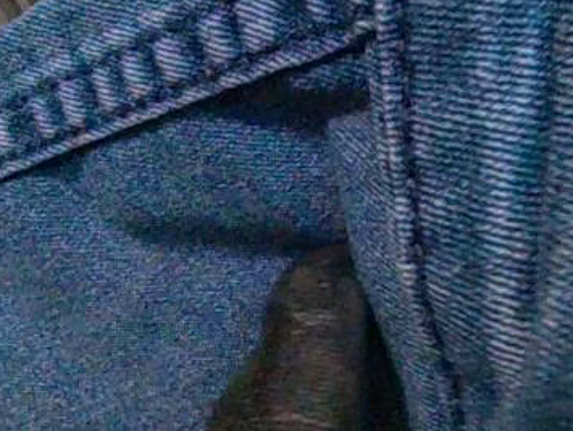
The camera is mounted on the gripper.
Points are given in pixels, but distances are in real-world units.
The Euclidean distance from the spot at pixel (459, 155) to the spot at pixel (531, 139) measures 7 millimetres.
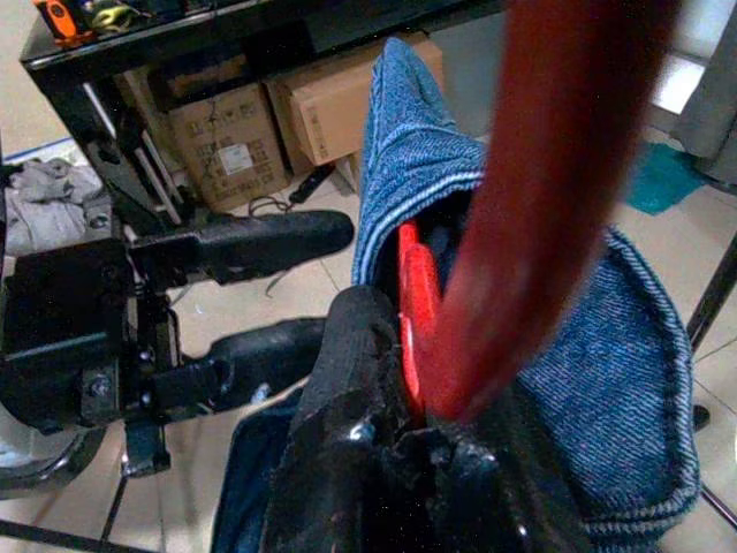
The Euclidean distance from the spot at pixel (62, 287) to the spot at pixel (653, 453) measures 173 millimetres.
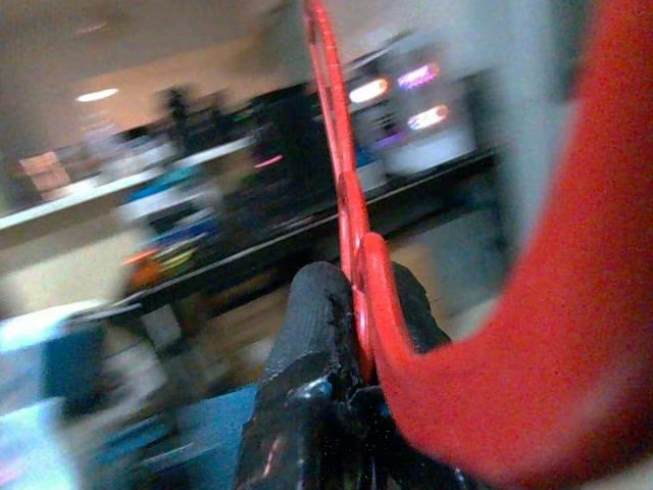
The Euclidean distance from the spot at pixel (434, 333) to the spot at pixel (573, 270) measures 32 millimetres.
